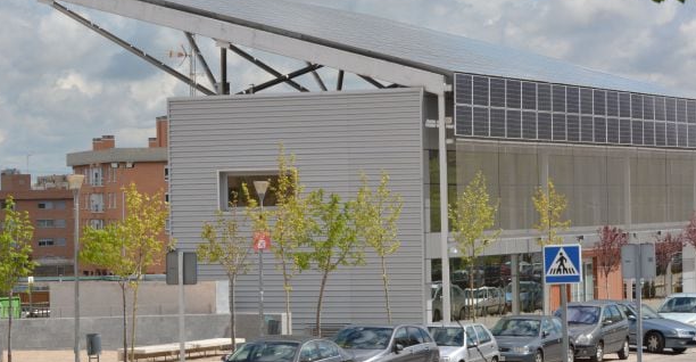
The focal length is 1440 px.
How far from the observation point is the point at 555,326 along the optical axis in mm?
35690

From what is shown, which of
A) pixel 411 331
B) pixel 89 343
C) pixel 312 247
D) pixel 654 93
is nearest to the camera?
pixel 411 331

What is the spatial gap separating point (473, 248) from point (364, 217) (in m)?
4.71

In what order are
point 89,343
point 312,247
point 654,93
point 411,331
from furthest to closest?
point 654,93, point 312,247, point 89,343, point 411,331

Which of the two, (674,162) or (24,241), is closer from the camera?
(24,241)

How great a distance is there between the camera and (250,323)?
44.0 m

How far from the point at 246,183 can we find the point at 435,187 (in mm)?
6126

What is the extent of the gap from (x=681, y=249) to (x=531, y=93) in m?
18.5

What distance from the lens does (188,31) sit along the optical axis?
45728mm

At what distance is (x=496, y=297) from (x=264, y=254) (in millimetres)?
8521

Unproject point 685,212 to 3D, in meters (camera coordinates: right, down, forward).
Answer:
(15.43, 1.43, 65.58)

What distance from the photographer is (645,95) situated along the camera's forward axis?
57.8 m

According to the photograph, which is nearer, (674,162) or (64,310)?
(64,310)

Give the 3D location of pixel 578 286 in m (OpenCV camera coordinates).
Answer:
(9.06, 4.14, 56.38)

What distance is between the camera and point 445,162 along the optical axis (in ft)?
146

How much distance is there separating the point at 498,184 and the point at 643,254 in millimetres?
23745

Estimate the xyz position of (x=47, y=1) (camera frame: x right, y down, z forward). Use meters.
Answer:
(-9.91, -5.90, 47.39)

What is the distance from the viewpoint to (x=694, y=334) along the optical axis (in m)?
41.3

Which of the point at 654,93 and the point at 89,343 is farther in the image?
the point at 654,93

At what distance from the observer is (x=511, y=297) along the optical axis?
1971 inches

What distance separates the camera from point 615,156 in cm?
5829

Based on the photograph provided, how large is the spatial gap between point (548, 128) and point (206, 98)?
40.1 feet

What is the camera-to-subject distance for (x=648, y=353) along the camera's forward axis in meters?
41.6
